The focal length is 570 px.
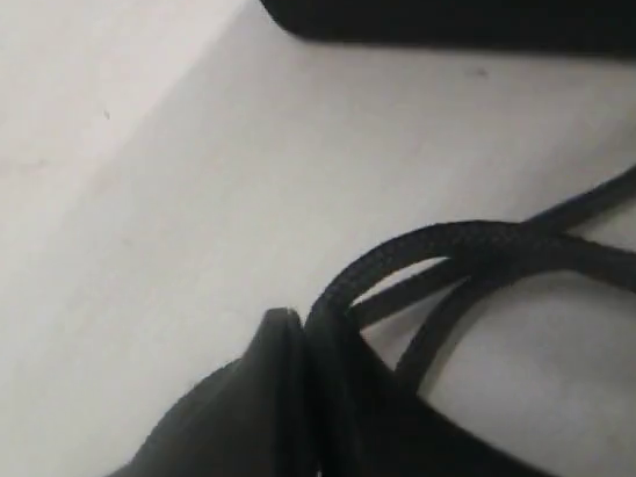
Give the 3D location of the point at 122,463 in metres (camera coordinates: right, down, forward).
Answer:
(-0.066, 0.076, 0.194)

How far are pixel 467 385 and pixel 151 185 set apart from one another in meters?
0.134

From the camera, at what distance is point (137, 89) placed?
0.231 meters

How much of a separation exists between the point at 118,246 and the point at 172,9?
0.331 ft

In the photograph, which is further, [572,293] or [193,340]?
[193,340]

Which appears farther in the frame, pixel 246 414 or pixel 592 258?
pixel 592 258

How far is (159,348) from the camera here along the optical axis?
20.1 cm

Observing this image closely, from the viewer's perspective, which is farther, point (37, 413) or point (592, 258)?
point (37, 413)

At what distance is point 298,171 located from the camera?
20.1cm

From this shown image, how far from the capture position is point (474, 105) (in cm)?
18.8

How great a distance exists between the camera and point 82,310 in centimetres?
21.3

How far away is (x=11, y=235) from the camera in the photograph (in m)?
0.232

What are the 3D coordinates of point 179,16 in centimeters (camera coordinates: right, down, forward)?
(-5.7, -9.1, 23.3)

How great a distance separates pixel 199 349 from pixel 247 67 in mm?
107

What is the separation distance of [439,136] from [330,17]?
0.181ft

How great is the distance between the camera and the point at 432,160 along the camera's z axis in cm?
18.8

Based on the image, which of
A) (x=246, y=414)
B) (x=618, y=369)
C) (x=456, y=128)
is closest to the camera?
(x=246, y=414)

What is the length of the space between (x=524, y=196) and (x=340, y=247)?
0.059 metres

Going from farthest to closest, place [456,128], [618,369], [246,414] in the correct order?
1. [456,128]
2. [618,369]
3. [246,414]

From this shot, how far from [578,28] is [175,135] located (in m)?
0.143

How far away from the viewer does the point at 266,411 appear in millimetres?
77

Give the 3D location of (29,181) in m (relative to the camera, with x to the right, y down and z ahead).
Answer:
(-0.120, -0.024, 0.236)

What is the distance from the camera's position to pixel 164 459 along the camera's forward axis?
65 mm
